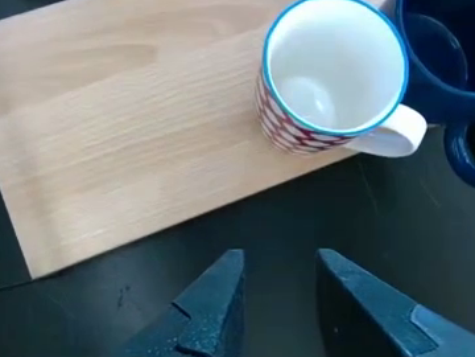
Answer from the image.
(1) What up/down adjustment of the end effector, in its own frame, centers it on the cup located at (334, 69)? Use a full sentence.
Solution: The TCP, moving up or down in the gripper's own frame to center on the cup located at (334, 69), needs to go 1.5 in up.
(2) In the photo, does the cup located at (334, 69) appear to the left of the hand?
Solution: no
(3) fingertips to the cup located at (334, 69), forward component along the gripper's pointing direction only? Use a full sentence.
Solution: Along the tool axis, the cup located at (334, 69) sits beyond the tool tip by 9.2 in.
